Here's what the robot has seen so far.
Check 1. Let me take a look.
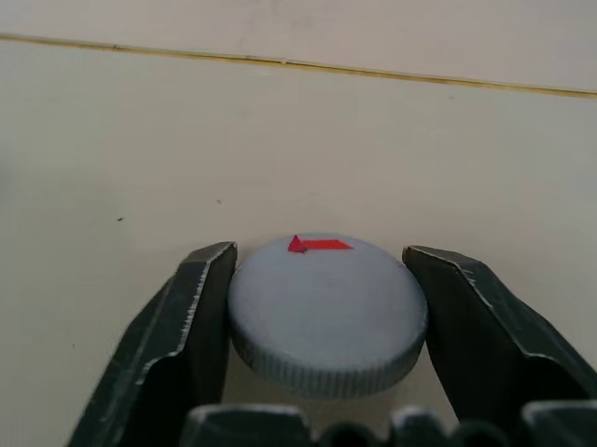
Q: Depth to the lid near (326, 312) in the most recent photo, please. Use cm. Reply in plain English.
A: Around 7.9 cm.
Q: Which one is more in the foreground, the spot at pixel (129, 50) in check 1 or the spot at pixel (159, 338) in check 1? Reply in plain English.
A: The spot at pixel (159, 338) in check 1, by the look of it.
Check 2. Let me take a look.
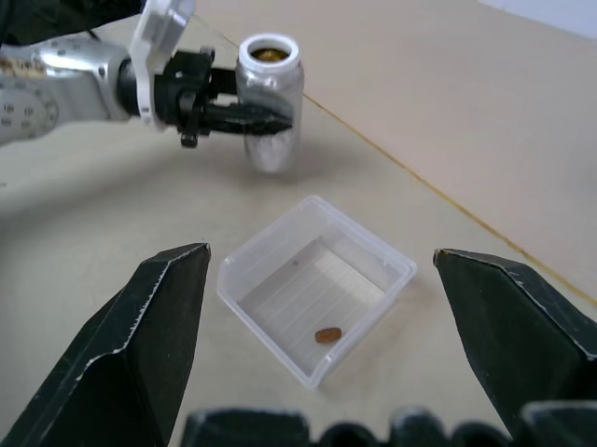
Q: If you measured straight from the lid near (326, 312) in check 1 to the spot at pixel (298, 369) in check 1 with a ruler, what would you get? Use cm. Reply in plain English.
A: ~1.4 cm
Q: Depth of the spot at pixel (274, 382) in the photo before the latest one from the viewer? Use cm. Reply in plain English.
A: Around 7.3 cm.
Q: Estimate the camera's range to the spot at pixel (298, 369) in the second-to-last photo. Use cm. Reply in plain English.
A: Estimated at 7.0 cm.
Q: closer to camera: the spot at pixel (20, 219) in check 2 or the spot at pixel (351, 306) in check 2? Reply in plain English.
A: The nearer one is the spot at pixel (351, 306) in check 2.
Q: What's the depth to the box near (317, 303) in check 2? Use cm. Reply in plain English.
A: That's 25.9 cm.
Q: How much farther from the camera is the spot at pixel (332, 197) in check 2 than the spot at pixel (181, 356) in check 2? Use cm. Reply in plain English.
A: It's 24.3 cm farther away.
